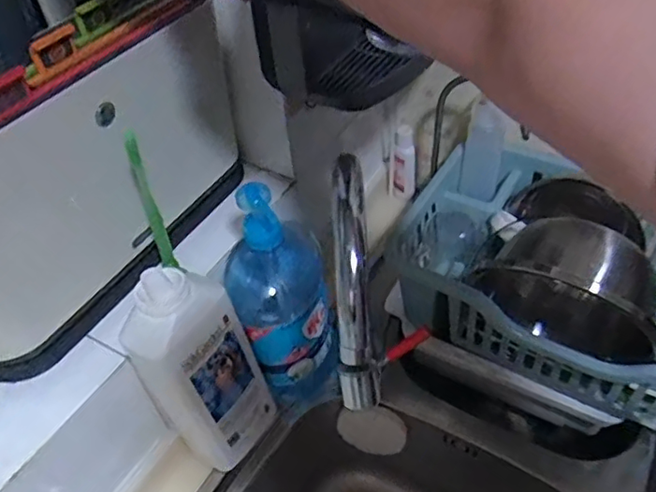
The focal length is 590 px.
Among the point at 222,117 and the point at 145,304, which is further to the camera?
the point at 222,117

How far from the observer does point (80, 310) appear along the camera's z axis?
549mm

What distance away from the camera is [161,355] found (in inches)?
19.41

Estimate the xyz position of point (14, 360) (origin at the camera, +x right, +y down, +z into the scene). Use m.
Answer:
(-0.266, 0.098, 0.516)

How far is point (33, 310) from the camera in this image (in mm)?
515

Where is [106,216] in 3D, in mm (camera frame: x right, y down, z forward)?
(-200, -27, 545)

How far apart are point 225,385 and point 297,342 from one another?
0.087 metres

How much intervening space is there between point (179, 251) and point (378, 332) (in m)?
0.269

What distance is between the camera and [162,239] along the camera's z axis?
1.813ft

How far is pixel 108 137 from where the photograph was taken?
0.511m

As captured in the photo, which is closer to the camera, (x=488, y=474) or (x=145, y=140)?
(x=145, y=140)

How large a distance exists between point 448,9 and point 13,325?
435 mm

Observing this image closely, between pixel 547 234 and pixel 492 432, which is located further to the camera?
pixel 492 432

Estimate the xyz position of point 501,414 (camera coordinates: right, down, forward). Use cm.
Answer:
(23.7, 23.1, 79.1)

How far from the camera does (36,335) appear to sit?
52.1 cm

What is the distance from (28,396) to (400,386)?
385 millimetres

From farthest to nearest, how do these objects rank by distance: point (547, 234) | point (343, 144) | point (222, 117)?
point (343, 144) > point (222, 117) > point (547, 234)

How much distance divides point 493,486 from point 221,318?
1.475ft

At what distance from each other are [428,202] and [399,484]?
1.260ft

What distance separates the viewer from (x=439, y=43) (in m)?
0.270

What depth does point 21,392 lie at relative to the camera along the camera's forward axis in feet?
1.718

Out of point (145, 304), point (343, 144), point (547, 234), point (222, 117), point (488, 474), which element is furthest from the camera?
point (343, 144)

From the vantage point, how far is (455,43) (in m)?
0.264
